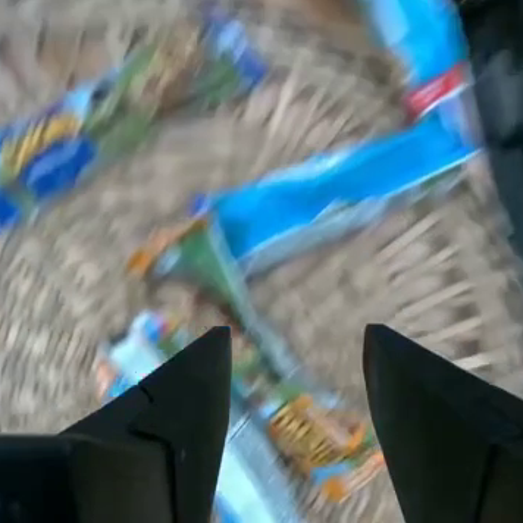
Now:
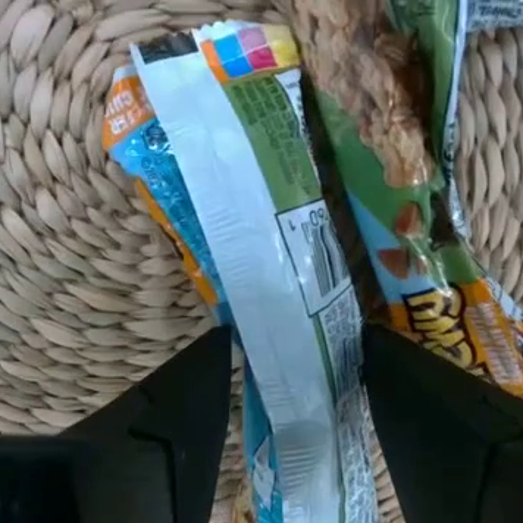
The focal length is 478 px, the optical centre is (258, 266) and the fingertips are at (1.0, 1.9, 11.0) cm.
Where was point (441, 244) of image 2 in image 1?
[276, 382]
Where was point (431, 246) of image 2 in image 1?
[271, 390]
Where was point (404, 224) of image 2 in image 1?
[253, 378]
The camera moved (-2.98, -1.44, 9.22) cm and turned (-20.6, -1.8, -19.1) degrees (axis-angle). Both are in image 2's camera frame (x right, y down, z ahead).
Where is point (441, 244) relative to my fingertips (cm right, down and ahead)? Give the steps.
In image 1: (276, 382)
Lens distortion: small
Without the rotation = (276, 382) rotated by (20.6, 1.8, 19.1) degrees = (281, 213)
Disparity in x = 281 - 441 = -160 px
Pixels from centre = 281 - 258 = 23 px
Depth = (focal length · move right - pixels from centre · move ahead) / disparity = (478 · (-2.98) - 23 · 9.22) / (-160) = (-1424.44 - 212.06) / (-160) = -1636.5 / (-160) = 10.2 cm
Right of the camera = (x - centre x) · depth / focal length = (441 - 258) · 10.2 / 478 = 3.9 cm
Down from the camera = (y - centre y) · depth / focal length = (244 - 266) · 10.2 / 478 = -0.5 cm
Offset = (right, down, depth) - fingertips = (3.9, -0.5, 10.2) - (1.0, 1.9, 11.0) = (2.9, -2.4, -0.8) cm
Between the fingers? no
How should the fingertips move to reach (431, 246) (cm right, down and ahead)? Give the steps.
In image 1: (271, 390)
Lens distortion: small
Without the rotation = (271, 390) rotated by (20.6, 1.8, 19.1) degrees = (273, 218)
Disparity in x = 273 - 431 = -158 px
Pixels from centre = 273 - 258 = 15 px
Depth = (focal length · move right - pixels from centre · move ahead) / disparity = (478 · (-2.98) - 15 · 9.22) / (-158) = (-1424.44 - 138.3) / (-158) = -1562.74 / (-158) = 9.9 cm
Right of the camera = (x - centre x) · depth / focal length = (431 - 258) · 9.9 / 478 = 3.6 cm
Down from the camera = (y - centre y) · depth / focal length = (246 - 266) · 9.9 / 478 = -0.4 cm
Offset = (right, down, depth) - fingertips = (3.6, -0.4, 9.9) - (1.0, 1.9, 11.0) = (2.6, -2.3, -1.1) cm
Between the fingers? no
